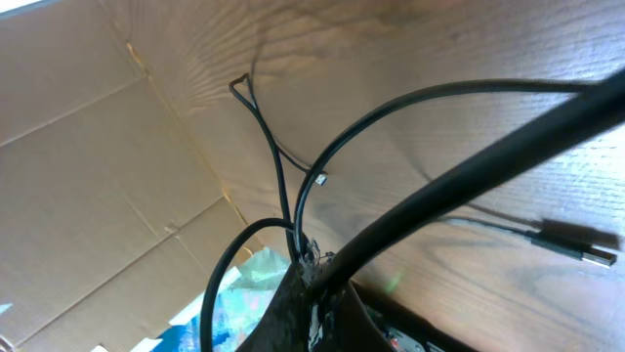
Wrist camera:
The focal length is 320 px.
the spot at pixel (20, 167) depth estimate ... 685 millimetres
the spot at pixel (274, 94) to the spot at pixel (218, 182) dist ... 597 millimetres
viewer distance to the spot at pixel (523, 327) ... 287 millimetres
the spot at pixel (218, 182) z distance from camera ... 919 millimetres
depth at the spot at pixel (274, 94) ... 378 millimetres
